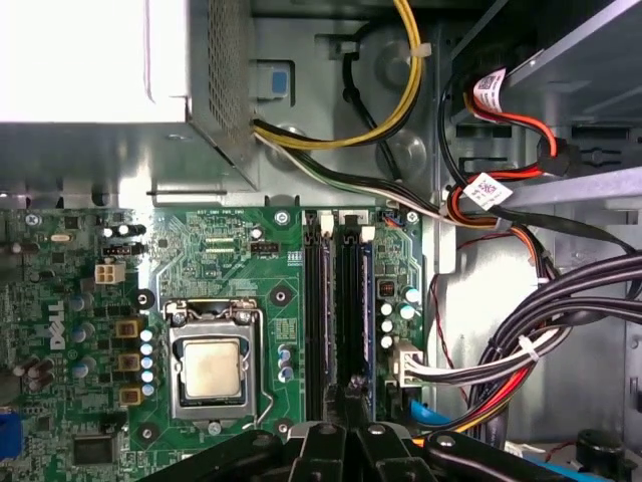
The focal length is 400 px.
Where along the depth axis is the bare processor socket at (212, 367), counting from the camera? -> 215 mm
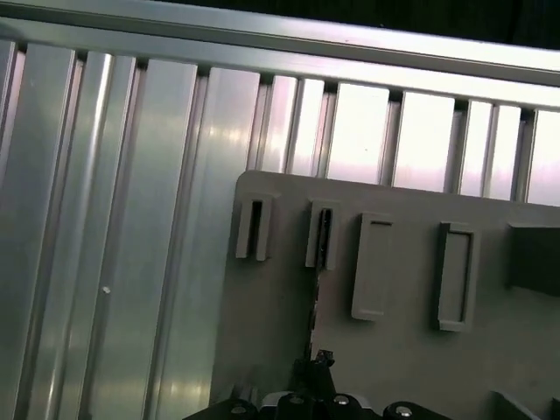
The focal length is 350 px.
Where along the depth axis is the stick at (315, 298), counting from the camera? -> 184 mm
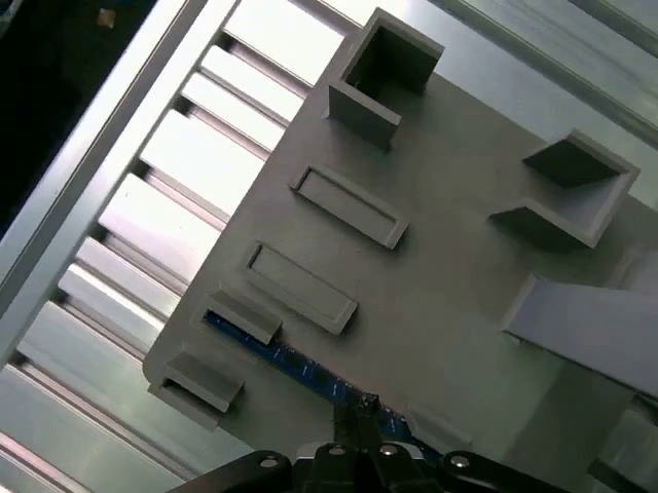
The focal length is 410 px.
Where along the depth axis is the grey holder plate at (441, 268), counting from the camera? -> 201 mm
